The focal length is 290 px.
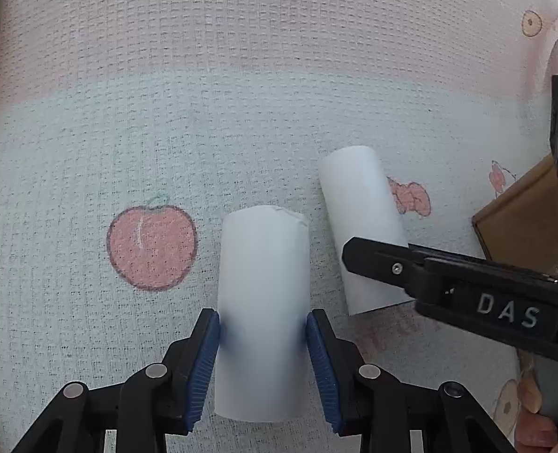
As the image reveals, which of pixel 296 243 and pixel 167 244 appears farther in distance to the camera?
pixel 167 244

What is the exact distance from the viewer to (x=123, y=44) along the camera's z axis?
0.18m

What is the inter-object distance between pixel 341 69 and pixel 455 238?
0.18m

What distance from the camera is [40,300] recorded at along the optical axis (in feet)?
0.38

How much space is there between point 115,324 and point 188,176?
0.10 meters

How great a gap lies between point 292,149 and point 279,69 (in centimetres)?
8.8

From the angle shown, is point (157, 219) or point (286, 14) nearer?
point (157, 219)

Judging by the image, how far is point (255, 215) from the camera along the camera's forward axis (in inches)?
4.84

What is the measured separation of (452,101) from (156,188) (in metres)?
0.34

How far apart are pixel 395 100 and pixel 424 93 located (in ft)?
0.18

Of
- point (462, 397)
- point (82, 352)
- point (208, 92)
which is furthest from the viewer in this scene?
point (208, 92)

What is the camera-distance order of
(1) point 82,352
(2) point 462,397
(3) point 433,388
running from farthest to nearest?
(3) point 433,388 > (1) point 82,352 > (2) point 462,397

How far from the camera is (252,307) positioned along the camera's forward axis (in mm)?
110

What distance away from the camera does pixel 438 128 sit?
0.26 metres

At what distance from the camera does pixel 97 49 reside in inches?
6.82

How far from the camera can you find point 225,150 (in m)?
0.18

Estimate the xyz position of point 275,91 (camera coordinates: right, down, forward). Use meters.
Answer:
(-0.002, -0.111, 0.217)

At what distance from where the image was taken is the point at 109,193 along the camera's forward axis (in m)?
0.15

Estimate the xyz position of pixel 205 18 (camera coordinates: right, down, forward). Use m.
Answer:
(-0.060, -0.178, 0.190)

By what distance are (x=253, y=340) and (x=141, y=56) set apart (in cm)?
22.8

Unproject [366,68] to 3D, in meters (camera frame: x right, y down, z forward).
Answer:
(0.087, -0.157, 0.244)

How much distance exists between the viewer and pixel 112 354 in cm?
11.7

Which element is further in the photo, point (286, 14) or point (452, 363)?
point (286, 14)
